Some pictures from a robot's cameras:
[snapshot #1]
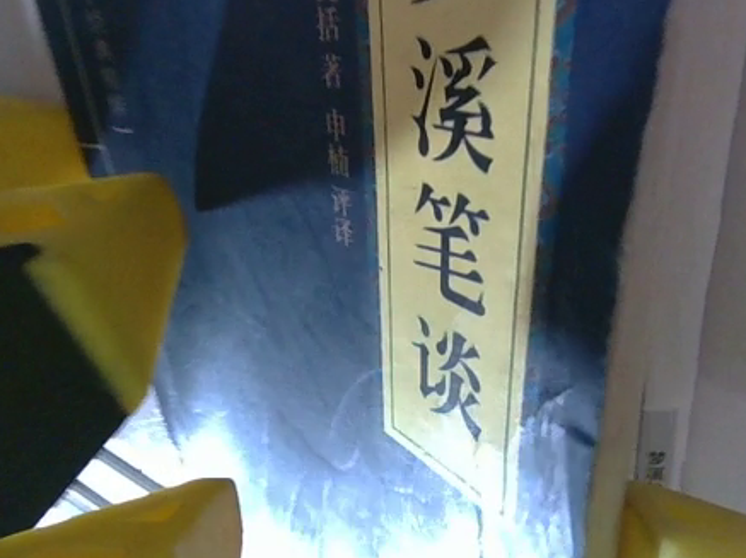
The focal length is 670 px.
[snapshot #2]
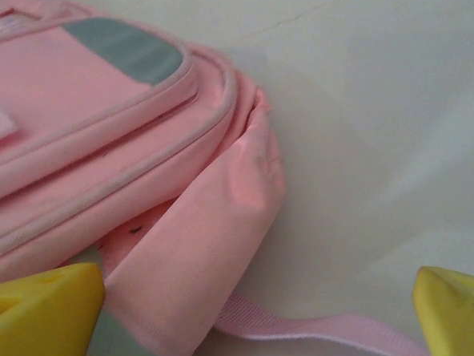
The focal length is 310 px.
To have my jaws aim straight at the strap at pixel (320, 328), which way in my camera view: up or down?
down
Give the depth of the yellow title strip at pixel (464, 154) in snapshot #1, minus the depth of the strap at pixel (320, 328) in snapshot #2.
-43 millimetres
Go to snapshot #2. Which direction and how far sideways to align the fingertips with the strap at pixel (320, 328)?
right by 25 millimetres
